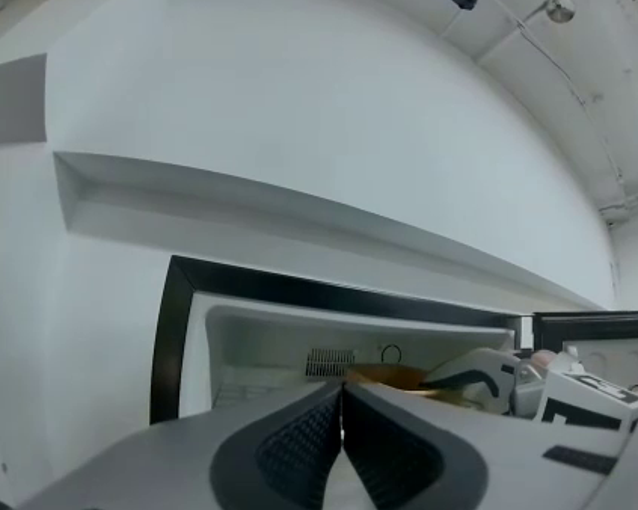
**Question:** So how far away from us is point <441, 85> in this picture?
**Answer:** about 885 millimetres

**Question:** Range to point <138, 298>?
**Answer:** about 490 millimetres

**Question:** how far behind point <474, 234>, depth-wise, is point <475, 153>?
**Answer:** about 140 millimetres

